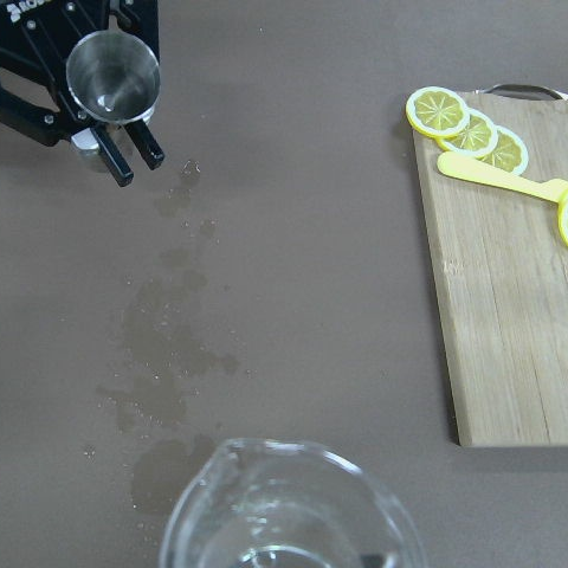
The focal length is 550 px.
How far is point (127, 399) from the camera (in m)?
0.41
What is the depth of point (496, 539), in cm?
40.2
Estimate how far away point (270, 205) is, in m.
0.48
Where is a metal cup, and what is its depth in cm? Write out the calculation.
Position in the image: (111, 68)
Endpoints: (66, 77), (159, 77)
Size in the image = 159 - 66 = 93 px
Actual size: about 4.8 cm
Distance from the camera = focal length * actual size / size in the image = 550 * 4.8 / 93 = 28.4 cm
